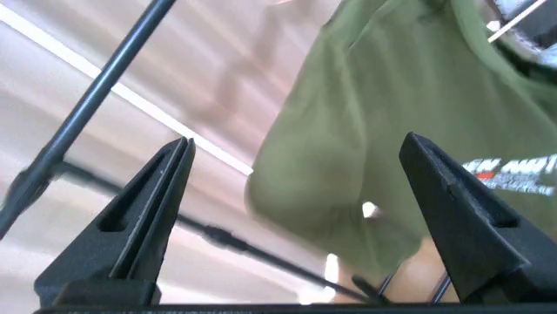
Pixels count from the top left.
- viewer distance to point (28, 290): 66.3cm
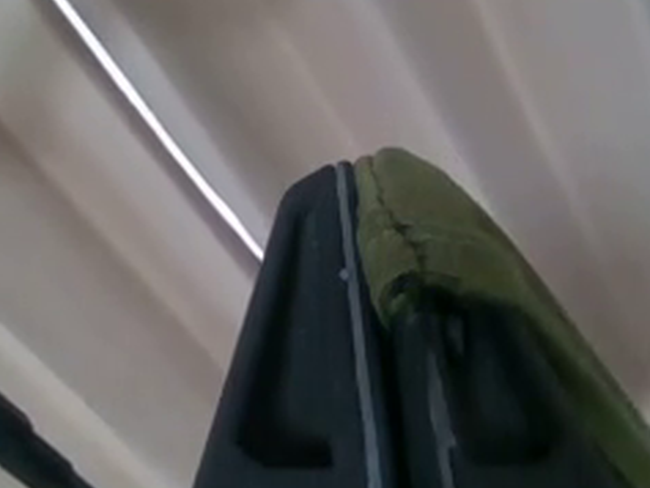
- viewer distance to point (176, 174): 73.1cm
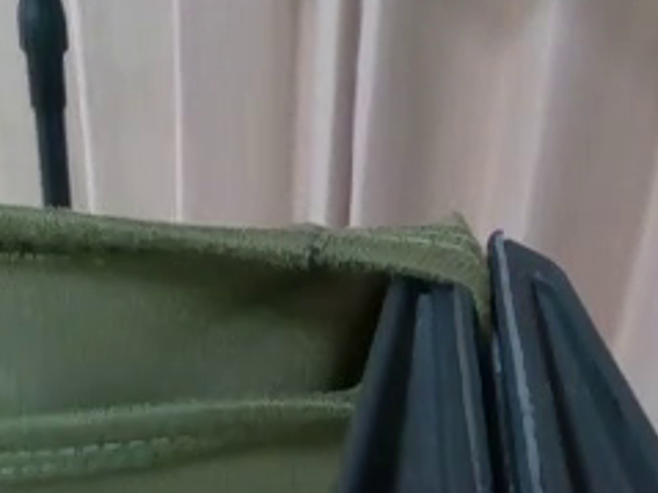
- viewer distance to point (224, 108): 87.2cm
